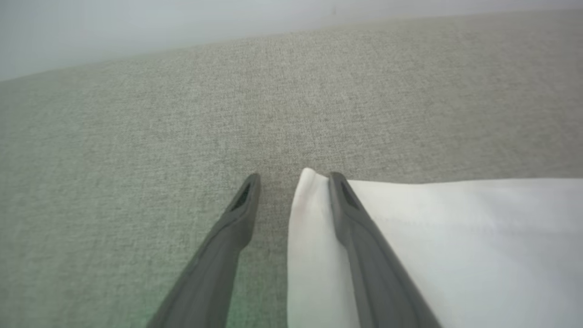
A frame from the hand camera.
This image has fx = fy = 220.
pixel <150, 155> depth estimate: 10 cm
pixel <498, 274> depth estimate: 8 cm
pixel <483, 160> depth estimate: 10 cm
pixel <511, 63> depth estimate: 12 cm
